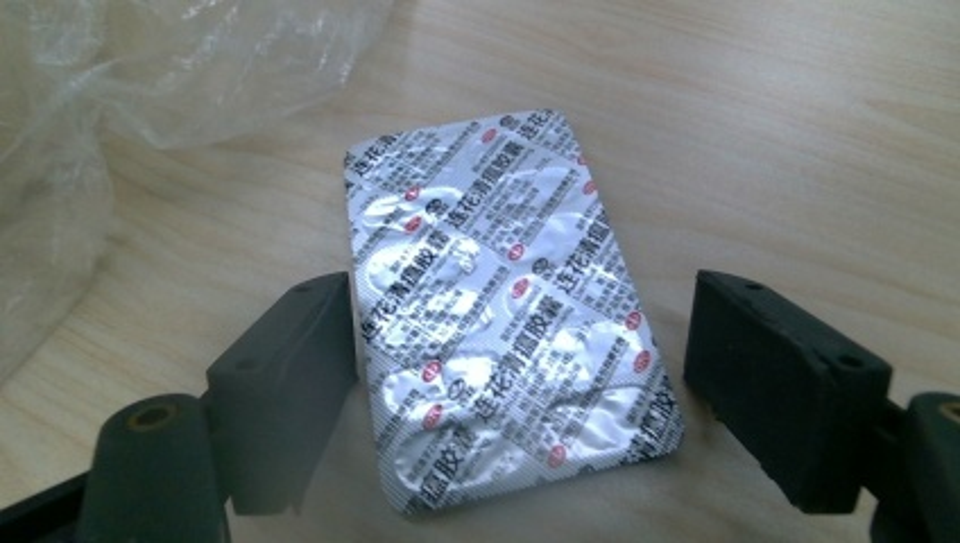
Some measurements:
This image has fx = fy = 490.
Not the length, the width: how wide is the foil blister pack?
Answer: About 5.7 centimeters.
Find the distance between the foil blister pack and the camera.
Answer: Roughly 9.5 centimeters.
